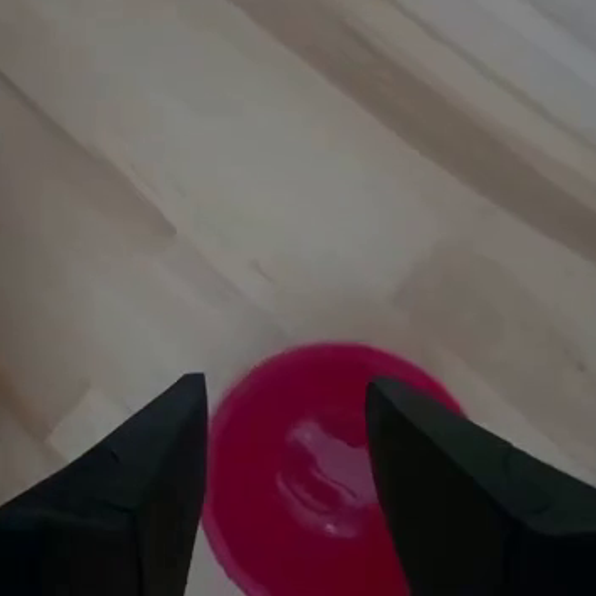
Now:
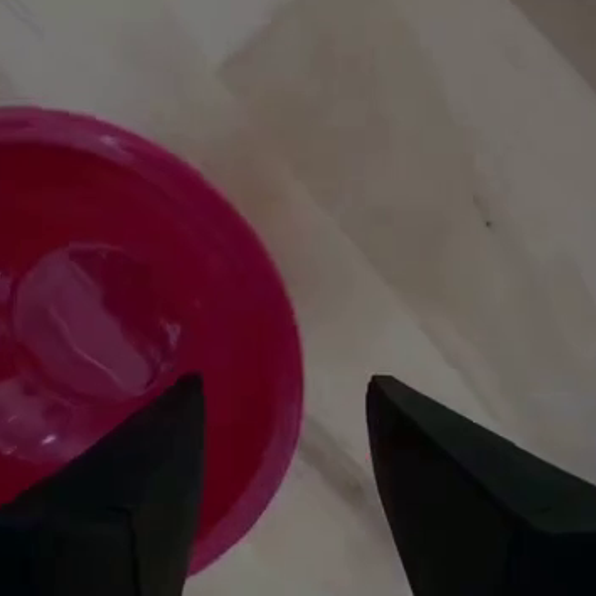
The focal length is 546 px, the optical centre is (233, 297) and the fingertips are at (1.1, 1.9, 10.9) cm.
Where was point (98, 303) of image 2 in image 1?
[344, 443]
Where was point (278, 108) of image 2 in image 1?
[430, 315]
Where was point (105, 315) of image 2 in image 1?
[352, 448]
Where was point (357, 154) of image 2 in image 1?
[483, 334]
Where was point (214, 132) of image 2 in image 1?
[394, 331]
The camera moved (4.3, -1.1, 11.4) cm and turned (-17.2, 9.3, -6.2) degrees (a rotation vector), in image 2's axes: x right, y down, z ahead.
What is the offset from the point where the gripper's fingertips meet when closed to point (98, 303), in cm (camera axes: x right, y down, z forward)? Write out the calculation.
Same point in image 1: (344, 443)
Lens distortion: small
With the camera's turn undone = (344, 443) rotated by (17.2, -9.3, 6.2) degrees = (244, 280)
Parallax in x = 244 - 98 = 146 px
Pixels from centre = 244 - 233 = 11 px
Depth = (focal length * move right - pixels from centre * move ahead) / parallax = (546 * 4.3 - 11 * 11.4) / 146 = (2347.8 - 125.4) / 146 = 2222.4 / 146 = 15.2 cm
Right of the camera = (x - centre x) * depth / focal length = (98 - 233) * 15.2 / 546 = -3.8 cm
Down from the camera = (y - centre y) * depth / focal length = (303 - 297) * 15.2 / 546 = 0.2 cm
From the fingertips = (right, down, depth) - fingertips = (-3.8, 0.2, 15.2) - (1.1, 1.9, 10.9) = (-4.9, -1.7, 4.3) cm
Would the fingertips close on that exact spot? no
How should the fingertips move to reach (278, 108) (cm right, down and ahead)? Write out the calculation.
Same point in image 1: (430, 315)
Lens distortion: small
With the camera's turn undone = (430, 315) rotated by (17.2, -9.3, 6.2) degrees = (344, 167)
Parallax in x = 344 - 278 = 66 px
Pixels from centre = 344 - 233 = 111 px
Depth = (focal length * move right - pixels from centre * move ahead) / parallax = (546 * 4.3 - 111 * 11.4) / 66 = (2347.8 - 1265.4) / 66 = 1082.4 / 66 = 16.4 cm
Right of the camera = (x - centre x) * depth / focal length = (278 - 233) * 16.4 / 546 = 1.4 cm
Down from the camera = (y - centre y) * depth / focal length = (108 - 297) * 16.4 / 546 = -5.7 cm
From the fingertips = (right, down, depth) - fingertips = (1.4, -5.7, 16.4) - (1.1, 1.9, 10.9) = (0.3, -7.6, 5.5) cm
Would the fingertips close on that exact spot? no
